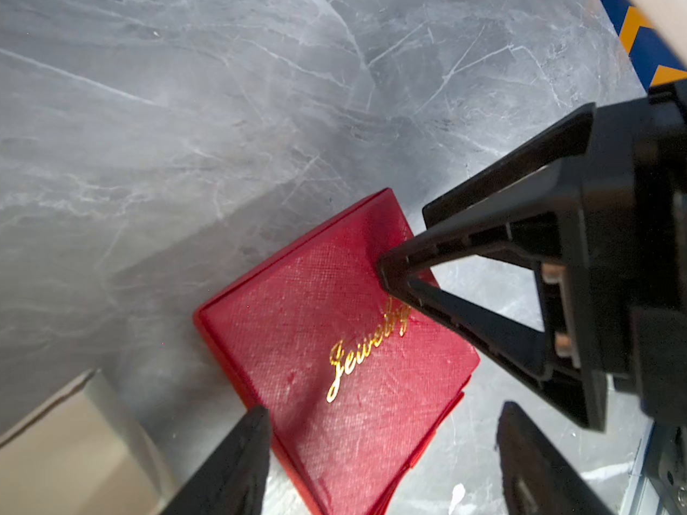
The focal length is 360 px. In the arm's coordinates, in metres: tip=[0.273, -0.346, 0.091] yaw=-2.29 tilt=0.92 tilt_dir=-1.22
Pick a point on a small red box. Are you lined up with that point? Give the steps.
Small red box: pixel (356, 372)
Where the gripper would land, going straight down: (331, 402)
Error right in the picture ~ 0.010 m
Error up in the picture ~ 0.009 m
Picture right, in the arm's axes = (cos(yaw), sin(yaw)) = (cos(-2.29), sin(-2.29)) = (-0.659, -0.752)
Picture up, in the arm's axes = (-sin(yaw), cos(yaw)) = (0.752, -0.659)
Move = error right * picture right + error up * picture up = 0.010 * (-0.659, -0.752) + 0.009 * (0.752, -0.659) = (0.000, -0.013) m
New position = tip + move = (0.273, -0.346) + (0.000, -0.013) = (0.273, -0.359) m
Distance to move = sqrt(0.000**2 + (-0.013)**2) = 0.013 m
Lined up (within 0.02 m)? 0.013 < 0.02, so yes
